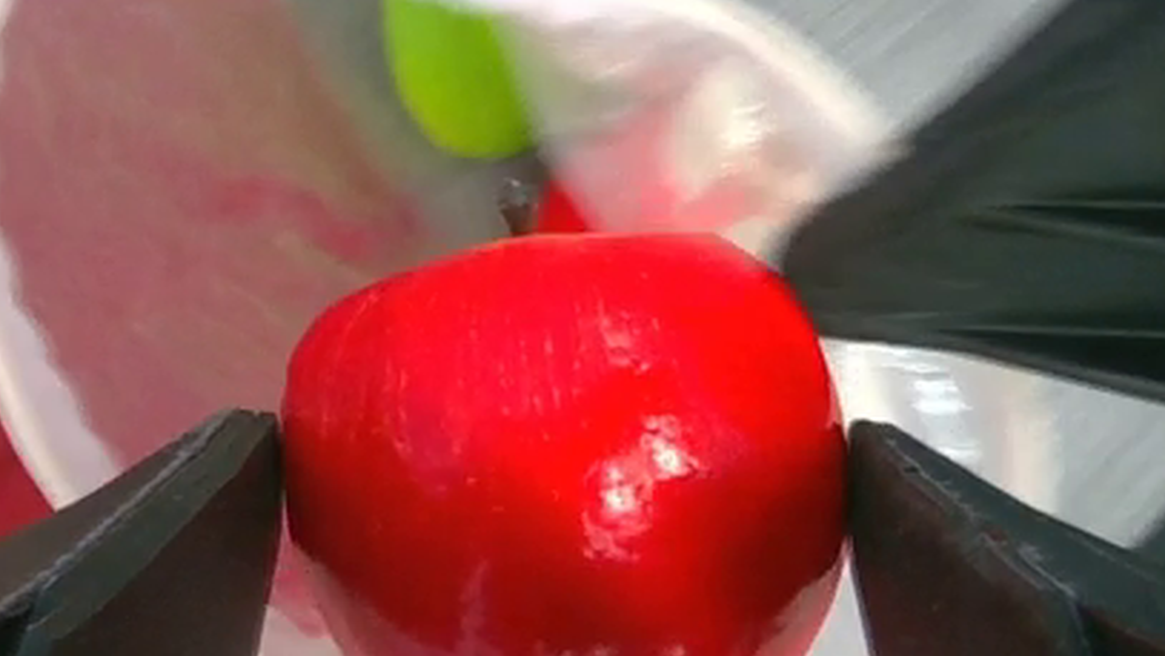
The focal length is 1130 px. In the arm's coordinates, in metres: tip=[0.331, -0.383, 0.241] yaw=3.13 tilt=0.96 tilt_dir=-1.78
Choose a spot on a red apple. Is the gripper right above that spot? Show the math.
Red apple: at (562, 436)
Going straight down, the gripper lands at: (561, 439)
Gap right in the image: about -0.008 m
Gap up in the image: about 0.002 m
Image right, in the arm's axes = (cos(yaw), sin(yaw)) = (cos(3.13), sin(3.13)) = (-1.000, 0.012)
Image up, in the arm's axes = (-sin(yaw), cos(yaw)) = (-0.012, -1.000)
Move = gap right * image right + gap up * image up = -0.008 * (-1.000, 0.012) + 0.002 * (-0.012, -1.000) = (0.008, -0.002) m
New position = tip + move = (0.331, -0.383) + (0.008, -0.002) = (0.339, -0.385) m
Length of the move = sqrt(0.008^2 + (-0.002)^2) = 0.008 m
Lined up (within 0.02 m)? 0.008 < 0.02, so yes
